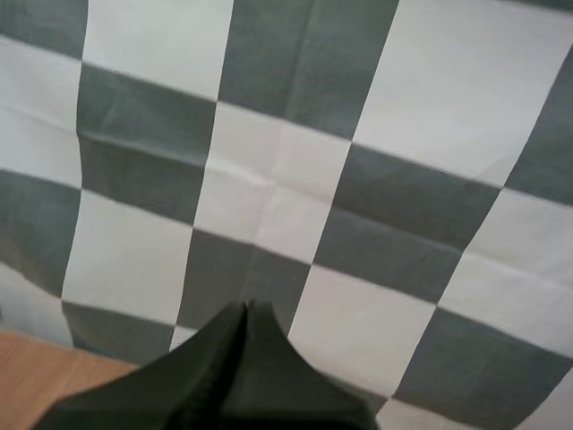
Input: whats closer to the camera pixel (341, 30) or pixel (206, 126)
Output: pixel (341, 30)
Input: What is the true 3D distance from pixel (341, 30) to pixel (219, 170), in mm? A rough figure will do. Write numbers in words.
Output: one hundred ninety-seven millimetres
Input: What is the distance between the camera and pixel (393, 202), in mm? A rough figure will do. Write numbers in words.
Output: three hundred seventy-eight millimetres
